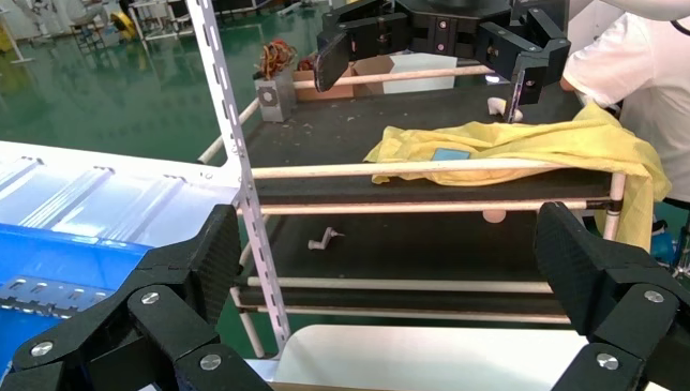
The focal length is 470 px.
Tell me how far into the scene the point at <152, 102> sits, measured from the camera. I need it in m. 4.72
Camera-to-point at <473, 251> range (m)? 1.53
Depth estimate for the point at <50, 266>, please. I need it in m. 0.49
